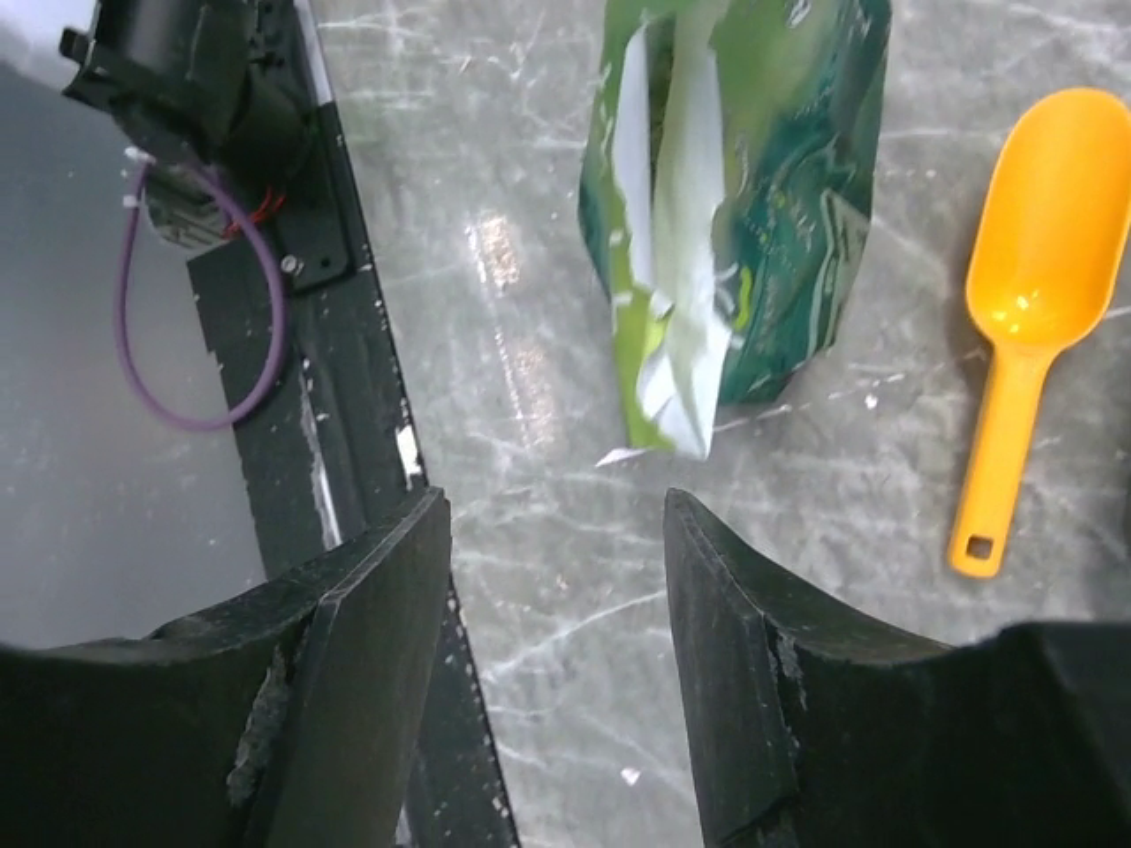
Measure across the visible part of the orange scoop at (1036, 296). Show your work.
Physical span ≈ 23.3 cm
Edge pixels: (969, 577), (1087, 89)
Span in the image = √((1087 − 969)² + (577 − 89)²) = 502 px
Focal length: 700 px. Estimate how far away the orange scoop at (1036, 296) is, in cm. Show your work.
Depth = focal length × physical span ÷ span in the image = 700 × 23.3 ÷ 502 = 32.5 cm
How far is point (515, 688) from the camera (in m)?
0.401
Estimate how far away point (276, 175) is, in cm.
43.3
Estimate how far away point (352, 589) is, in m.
0.090
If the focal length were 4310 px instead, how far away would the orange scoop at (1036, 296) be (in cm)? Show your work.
Depth = focal length × physical span ÷ span in the image = 4310 × 23.3 ÷ 502 = 200.0 cm
